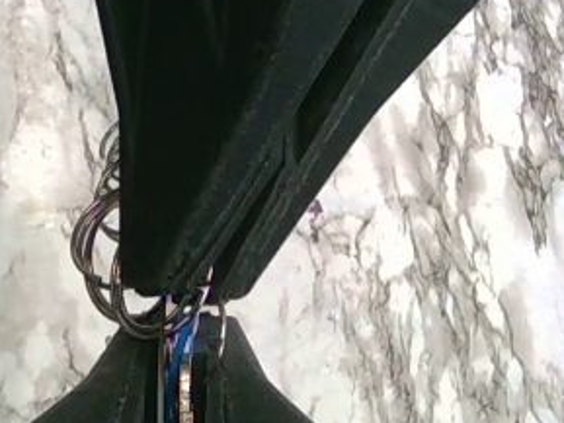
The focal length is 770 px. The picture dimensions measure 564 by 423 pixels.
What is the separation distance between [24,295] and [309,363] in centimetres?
16.2

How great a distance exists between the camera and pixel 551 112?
541 millimetres

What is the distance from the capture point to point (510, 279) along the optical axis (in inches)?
19.92

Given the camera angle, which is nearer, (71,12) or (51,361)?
(51,361)

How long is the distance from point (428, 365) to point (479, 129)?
0.16 metres

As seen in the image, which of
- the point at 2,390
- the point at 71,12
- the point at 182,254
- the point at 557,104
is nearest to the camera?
the point at 182,254

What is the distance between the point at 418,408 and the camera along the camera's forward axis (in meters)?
0.46

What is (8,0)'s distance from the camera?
1.226 ft

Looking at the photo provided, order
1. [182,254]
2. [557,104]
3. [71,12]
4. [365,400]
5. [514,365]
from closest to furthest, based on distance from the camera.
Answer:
[182,254] < [71,12] < [365,400] < [514,365] < [557,104]

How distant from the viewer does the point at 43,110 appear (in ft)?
1.23

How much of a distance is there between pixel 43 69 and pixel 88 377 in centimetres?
30.4

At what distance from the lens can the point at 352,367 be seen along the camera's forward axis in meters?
0.44

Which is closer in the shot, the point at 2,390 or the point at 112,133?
the point at 2,390

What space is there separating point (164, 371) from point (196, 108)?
0.04 meters

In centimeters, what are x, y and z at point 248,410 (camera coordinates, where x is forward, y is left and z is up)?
(9.2, 0.4, -2.4)

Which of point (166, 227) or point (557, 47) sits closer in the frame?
point (166, 227)

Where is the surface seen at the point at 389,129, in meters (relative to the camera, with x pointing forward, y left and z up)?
(0.474, -0.064, 0.050)

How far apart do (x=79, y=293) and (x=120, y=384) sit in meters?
0.28

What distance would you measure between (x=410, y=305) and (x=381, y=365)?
42 mm

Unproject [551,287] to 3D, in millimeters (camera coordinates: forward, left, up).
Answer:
(522, -178, -51)

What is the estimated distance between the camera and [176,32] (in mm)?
116

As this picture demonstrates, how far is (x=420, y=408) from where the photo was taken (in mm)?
461

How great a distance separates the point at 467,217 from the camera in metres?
0.49
